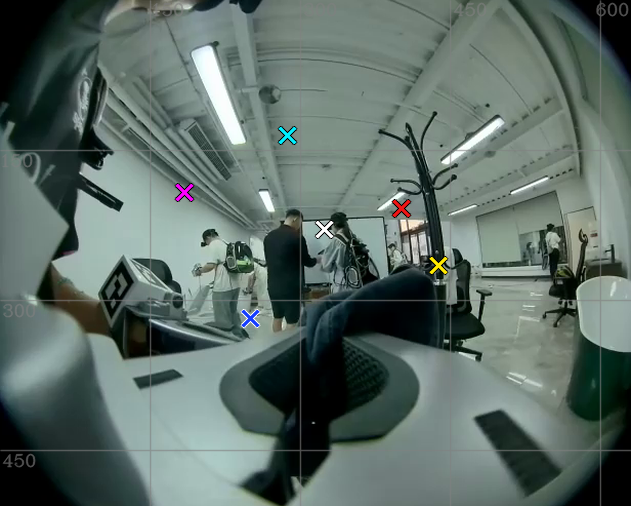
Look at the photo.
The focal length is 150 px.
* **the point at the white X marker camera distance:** 2.17 m
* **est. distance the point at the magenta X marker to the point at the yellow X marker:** 3.39 m
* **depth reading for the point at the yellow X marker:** 0.52 m
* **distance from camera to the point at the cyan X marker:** 1.90 m
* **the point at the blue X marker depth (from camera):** 3.10 m
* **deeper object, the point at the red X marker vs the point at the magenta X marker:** the point at the red X marker
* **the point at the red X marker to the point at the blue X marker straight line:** 5.06 m
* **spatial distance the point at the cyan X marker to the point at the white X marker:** 1.49 m
